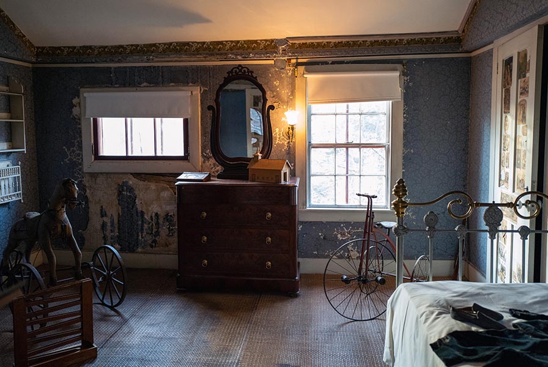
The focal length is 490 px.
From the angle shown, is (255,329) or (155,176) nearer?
(255,329)

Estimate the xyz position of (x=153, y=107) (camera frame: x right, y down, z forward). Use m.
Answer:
(-1.45, -0.92, 5.90)

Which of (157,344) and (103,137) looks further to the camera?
(103,137)

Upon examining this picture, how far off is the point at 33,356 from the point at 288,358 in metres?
1.95

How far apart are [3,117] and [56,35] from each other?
114cm

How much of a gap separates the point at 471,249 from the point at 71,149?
503cm

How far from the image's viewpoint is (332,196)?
5934 millimetres

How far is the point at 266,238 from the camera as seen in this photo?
17.0 ft

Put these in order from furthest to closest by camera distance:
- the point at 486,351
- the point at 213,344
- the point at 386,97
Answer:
the point at 386,97
the point at 213,344
the point at 486,351

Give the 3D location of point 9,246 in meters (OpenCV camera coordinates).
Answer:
(-2.52, 0.60, 4.65)

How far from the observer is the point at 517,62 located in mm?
4246

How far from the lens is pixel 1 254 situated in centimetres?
574

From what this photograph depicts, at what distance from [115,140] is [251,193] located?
7.14 feet

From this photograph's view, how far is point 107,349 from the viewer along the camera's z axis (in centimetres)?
404

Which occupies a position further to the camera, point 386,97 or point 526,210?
point 386,97

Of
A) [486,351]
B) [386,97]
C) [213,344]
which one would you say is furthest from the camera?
[386,97]

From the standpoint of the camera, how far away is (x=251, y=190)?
16.9 feet

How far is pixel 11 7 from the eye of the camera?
5332 millimetres

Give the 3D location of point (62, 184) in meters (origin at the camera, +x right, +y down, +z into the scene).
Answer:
(-1.91, 0.01, 4.40)

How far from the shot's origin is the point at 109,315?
4.74 metres

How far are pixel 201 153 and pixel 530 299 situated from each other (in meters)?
4.11

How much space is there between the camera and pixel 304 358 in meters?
3.87

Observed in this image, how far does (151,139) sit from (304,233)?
2233 millimetres
